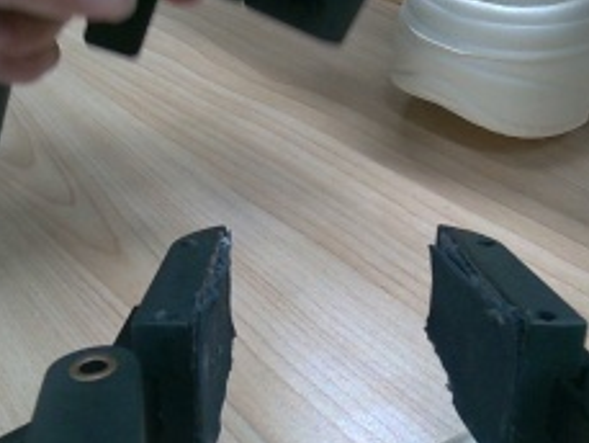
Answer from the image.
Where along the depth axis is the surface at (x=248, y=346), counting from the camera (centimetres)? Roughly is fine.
about 19 centimetres

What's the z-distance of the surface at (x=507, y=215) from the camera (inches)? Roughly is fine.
about 9 inches

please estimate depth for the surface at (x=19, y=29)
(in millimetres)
about 165 millimetres

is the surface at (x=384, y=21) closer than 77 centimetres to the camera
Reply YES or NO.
YES

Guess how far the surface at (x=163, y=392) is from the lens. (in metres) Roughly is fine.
about 0.07 metres

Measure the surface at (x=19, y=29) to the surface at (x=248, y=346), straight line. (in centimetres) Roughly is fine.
about 12 centimetres

